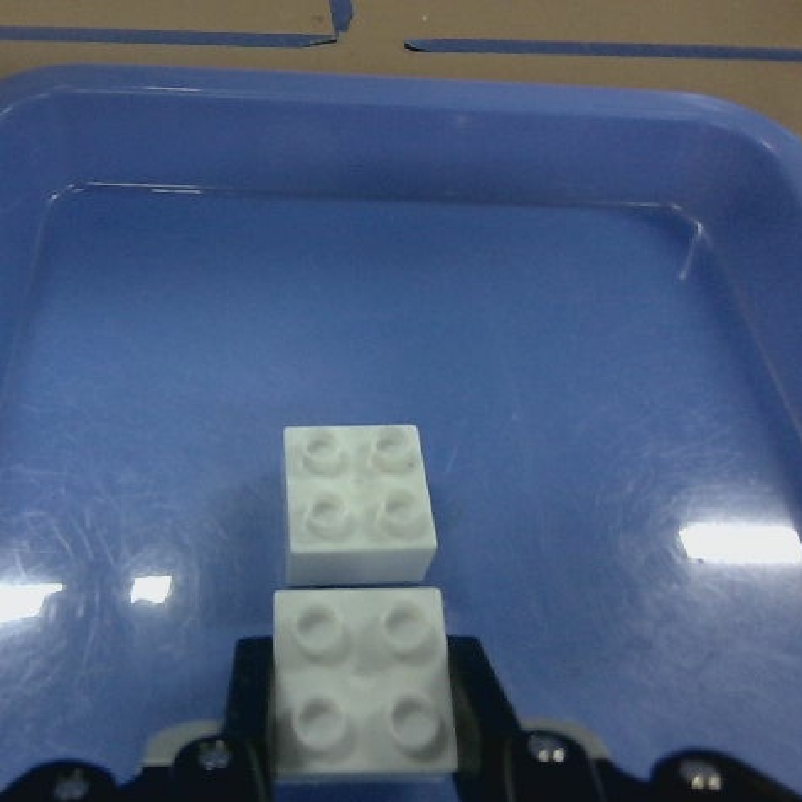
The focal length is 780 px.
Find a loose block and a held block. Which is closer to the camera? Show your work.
Loose block: at (358, 492), depth ~ 17.5 cm
Held block: at (361, 681), depth ~ 13.9 cm
Comparison: 13.9 < 17.5
Closer to the camera: held block
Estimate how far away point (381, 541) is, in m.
0.168
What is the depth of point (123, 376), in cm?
21.3
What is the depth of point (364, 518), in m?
0.171
